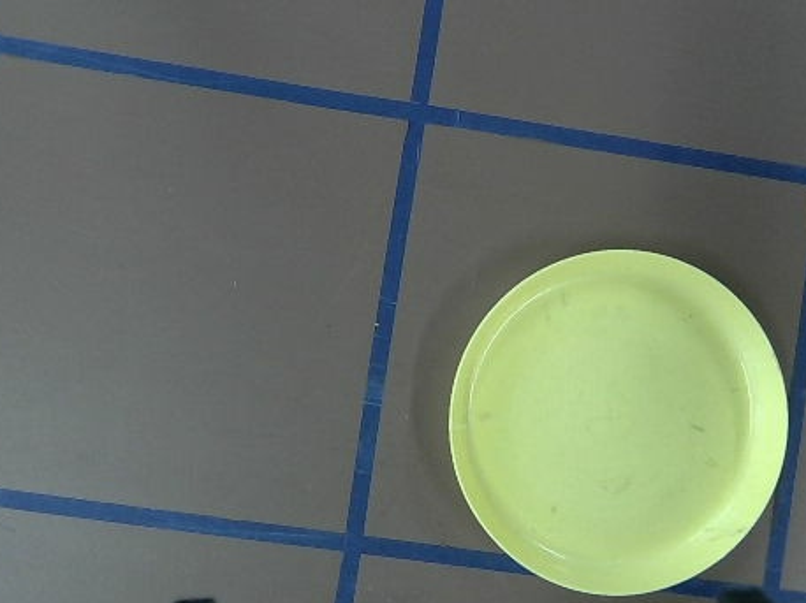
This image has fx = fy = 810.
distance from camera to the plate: 45 cm
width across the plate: 19 cm
